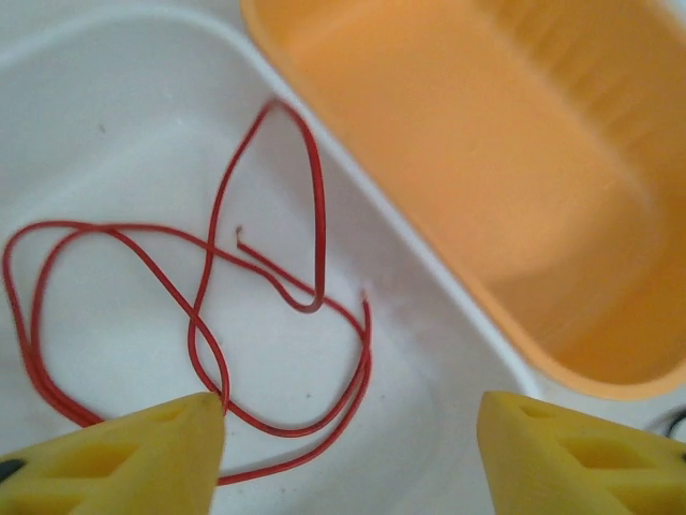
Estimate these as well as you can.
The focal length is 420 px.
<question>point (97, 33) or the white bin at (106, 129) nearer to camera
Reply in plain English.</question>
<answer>Measured from the camera, the closer of point (97, 33) and the white bin at (106, 129) is point (97, 33).</answer>
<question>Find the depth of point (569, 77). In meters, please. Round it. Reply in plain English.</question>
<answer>Along the camera's viewing axis, point (569, 77) is 0.24 m out.</answer>
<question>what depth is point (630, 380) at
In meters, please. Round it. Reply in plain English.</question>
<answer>From where the picture was taken, point (630, 380) is about 0.15 m away.</answer>
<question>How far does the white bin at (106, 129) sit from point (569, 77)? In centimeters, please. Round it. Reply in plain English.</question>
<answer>The straight-line distance between point (569, 77) and the white bin at (106, 129) is 25 cm.</answer>
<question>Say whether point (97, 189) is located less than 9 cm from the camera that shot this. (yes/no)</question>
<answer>no</answer>
